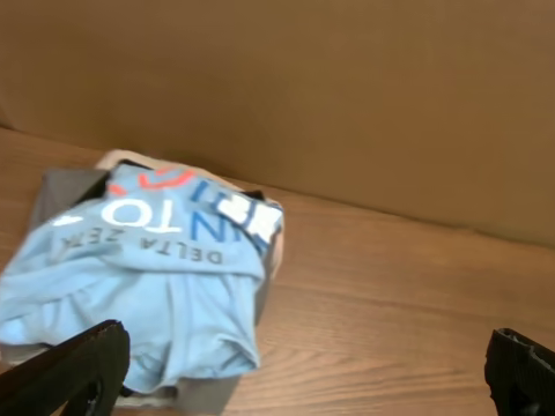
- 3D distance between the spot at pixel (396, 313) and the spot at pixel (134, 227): 42.3 cm
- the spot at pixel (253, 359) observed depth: 36.7 cm
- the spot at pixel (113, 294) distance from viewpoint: 33.3 cm
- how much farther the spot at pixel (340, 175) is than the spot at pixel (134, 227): 24.6 cm
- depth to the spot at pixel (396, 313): 58.2 cm
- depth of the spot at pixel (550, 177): 54.4 cm
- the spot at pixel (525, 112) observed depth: 43.8 cm
